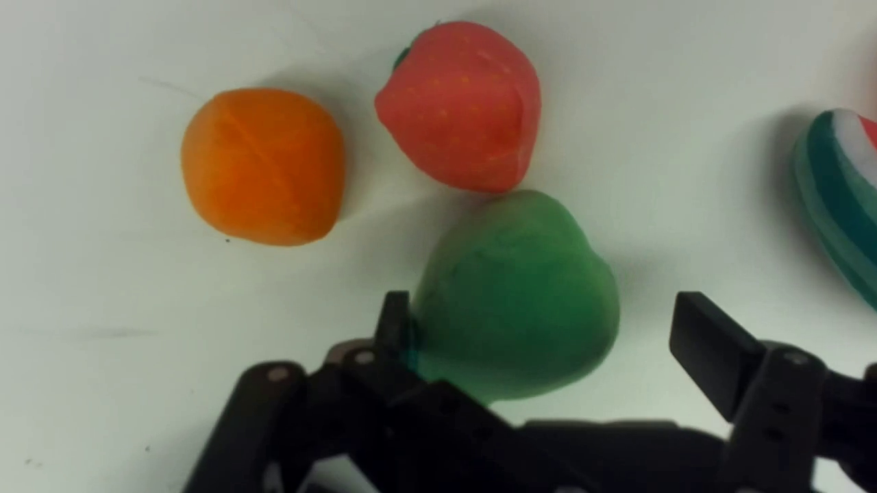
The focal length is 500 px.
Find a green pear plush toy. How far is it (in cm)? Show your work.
Pixel: (516, 296)
Edge pixels: (449, 231), (562, 385)
Apparent span = √((562 − 449)² + (385 − 231)²) = 191 px
Actual span ≈ 5.8 cm
Depth = focal length × actual span ÷ apparent span = 500 × 5.8 ÷ 191 = 15.2 cm
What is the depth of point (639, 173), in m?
0.186
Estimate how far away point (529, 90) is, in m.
0.148
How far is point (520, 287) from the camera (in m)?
0.140
